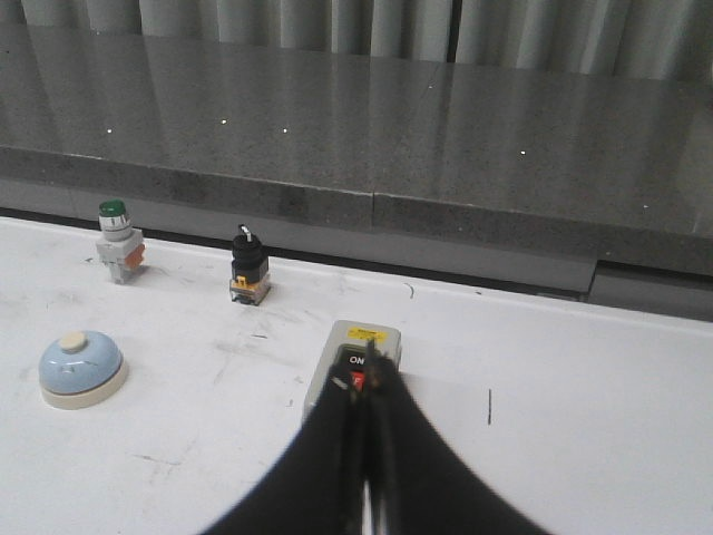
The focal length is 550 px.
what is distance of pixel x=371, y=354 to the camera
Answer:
11.0 cm
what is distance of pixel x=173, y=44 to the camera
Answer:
106.9 cm
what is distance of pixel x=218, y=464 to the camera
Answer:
38.4 cm
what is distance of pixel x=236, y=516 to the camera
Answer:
6.3 cm
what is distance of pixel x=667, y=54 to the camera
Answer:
99.2 cm
